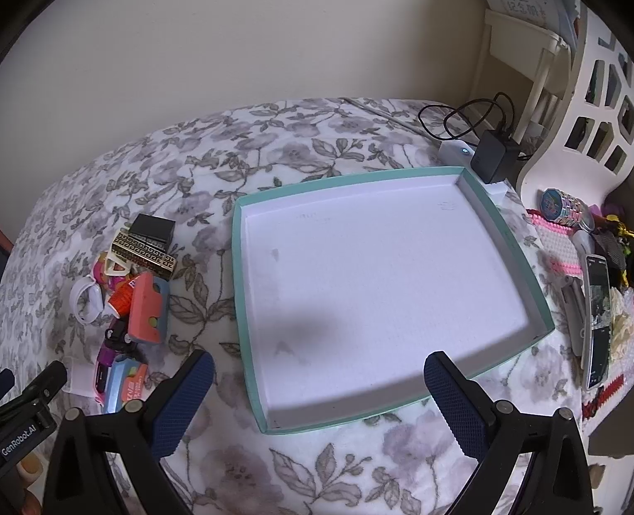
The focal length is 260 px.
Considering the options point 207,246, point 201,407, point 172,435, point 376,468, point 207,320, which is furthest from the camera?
point 207,246

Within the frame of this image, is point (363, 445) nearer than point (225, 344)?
Yes

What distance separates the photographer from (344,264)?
0.246 meters

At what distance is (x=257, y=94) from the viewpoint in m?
0.451

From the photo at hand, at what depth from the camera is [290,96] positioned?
1.520 feet

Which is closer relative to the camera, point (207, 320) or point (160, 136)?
point (207, 320)

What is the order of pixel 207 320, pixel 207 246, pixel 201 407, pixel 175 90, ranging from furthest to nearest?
pixel 175 90, pixel 207 246, pixel 207 320, pixel 201 407

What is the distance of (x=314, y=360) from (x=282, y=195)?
174 mm

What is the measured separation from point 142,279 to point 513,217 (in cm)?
45.6

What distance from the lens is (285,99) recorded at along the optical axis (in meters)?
0.467

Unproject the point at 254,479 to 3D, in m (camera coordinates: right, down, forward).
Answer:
(-0.052, 0.181, 0.146)

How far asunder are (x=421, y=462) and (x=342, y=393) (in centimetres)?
9.5

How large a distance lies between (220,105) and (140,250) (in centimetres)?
39.5

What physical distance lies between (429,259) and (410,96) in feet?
1.468

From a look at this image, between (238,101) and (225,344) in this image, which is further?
(238,101)

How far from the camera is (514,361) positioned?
0.600 feet

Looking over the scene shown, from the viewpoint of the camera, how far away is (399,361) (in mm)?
195

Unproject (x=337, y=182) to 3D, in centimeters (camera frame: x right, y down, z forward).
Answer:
(2.3, -8.3, 27.5)

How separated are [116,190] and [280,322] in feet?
1.347

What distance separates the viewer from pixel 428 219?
27.1cm

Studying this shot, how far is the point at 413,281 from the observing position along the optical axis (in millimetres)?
233

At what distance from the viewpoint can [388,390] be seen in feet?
0.600

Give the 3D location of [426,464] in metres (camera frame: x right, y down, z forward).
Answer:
(0.092, 0.168, 0.144)
